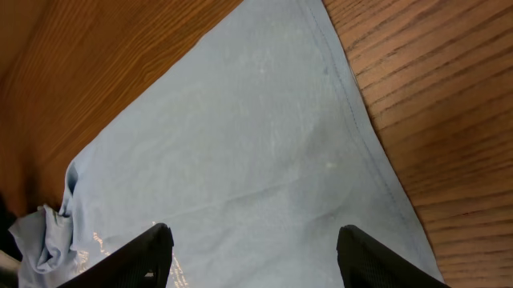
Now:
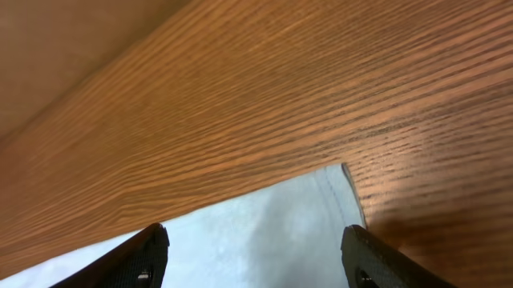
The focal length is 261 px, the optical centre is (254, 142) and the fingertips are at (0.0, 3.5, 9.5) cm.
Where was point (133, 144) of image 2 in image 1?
[134, 15]
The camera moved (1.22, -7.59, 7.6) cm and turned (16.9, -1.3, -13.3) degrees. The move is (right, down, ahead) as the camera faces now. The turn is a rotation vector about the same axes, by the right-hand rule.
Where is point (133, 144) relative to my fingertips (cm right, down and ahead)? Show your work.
Same point in image 1: (134, 15)
Lens distortion: small
Without the rotation = (134, 15) rotated by (-16.9, 1.3, 13.3) degrees = (173, 80)
Parallax in y = 80 - 144 = -64 px
Pixels from centre = 80 - 142 = -62 px
Depth = (focal length · move down - pixels from centre · move ahead) / parallax = (261 · (-7.59) - (-62) · 7.6) / (-64) = (-1980.99 - (-471.2)) / (-64) = -1509.79 / (-64) = 23.6 cm
Right of the camera = (x - centre x) · depth / focal length = (133 - 254) · 23.6 / 261 = -10.9 cm
Down from the camera = (y - centre y) · depth / focal length = (144 - 142) · 23.6 / 261 = 0.2 cm
Offset = (right, down, depth) - fingertips = (-10.9, 0.2, 23.6) - (0.0, 3.5, 9.5) = (-10.9, -3.3, 14.1) cm
Is that point where the fingertips would close? no
